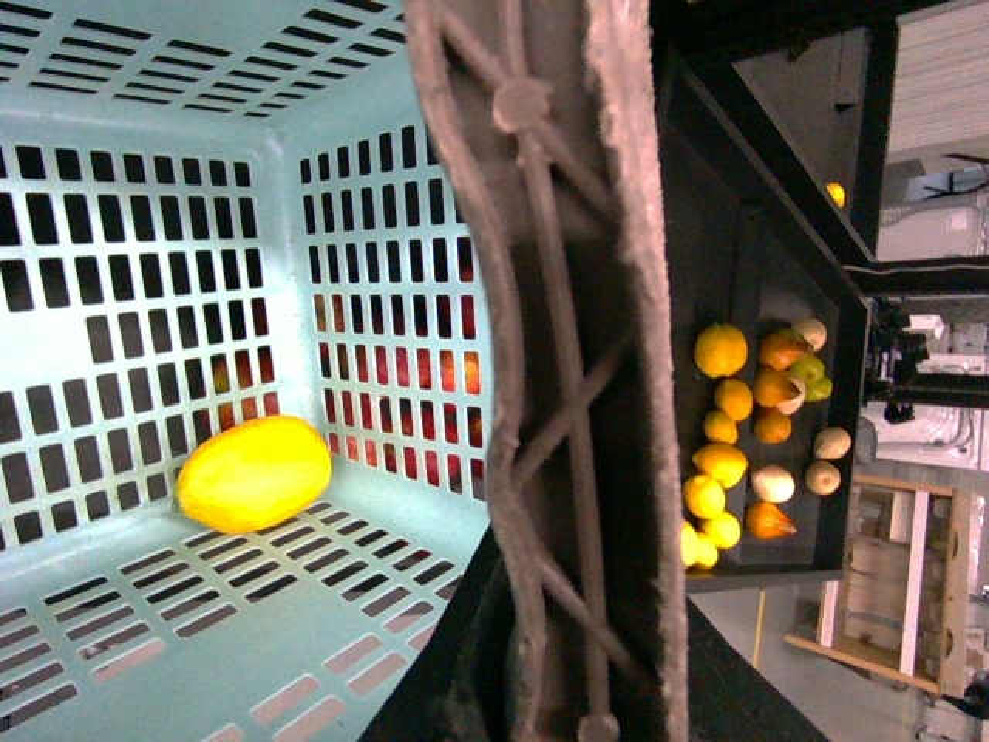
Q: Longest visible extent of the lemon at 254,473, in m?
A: 0.079 m
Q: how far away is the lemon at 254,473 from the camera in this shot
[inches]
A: 12.3 in
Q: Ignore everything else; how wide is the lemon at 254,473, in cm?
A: 5.6 cm
